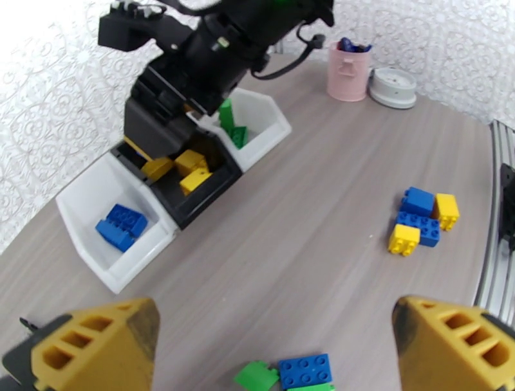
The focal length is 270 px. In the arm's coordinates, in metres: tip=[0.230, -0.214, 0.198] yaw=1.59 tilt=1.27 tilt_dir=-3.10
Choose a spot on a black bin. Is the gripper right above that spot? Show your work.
Black bin: pixel (203, 202)
Going straight down, the gripper lands at: (285, 366)
Offset right in the image ≈ -0.098 m
Offset up in the image ≈ 0.199 m
Image right, in the arm's axes = (cos(yaw), sin(yaw)) = (cos(1.59), sin(1.59)) = (-0.019, 1.000)
Image up, in the arm's axes = (-sin(yaw), cos(yaw)) = (-1.000, -0.019)
Move = offset right · image right + offset up · image up = -0.098 · (-0.019, 1.000) + 0.199 · (-1.000, -0.019) = (-0.197, -0.102) m
New position = tip + move = (0.230, -0.214) + (-0.197, -0.102) = (0.033, -0.316) m
Distance to move = √((-0.197)² + (-0.102)²) = 0.222 m
Lined up (within 0.02 m)? 0.222 ≥ 0.02, so no
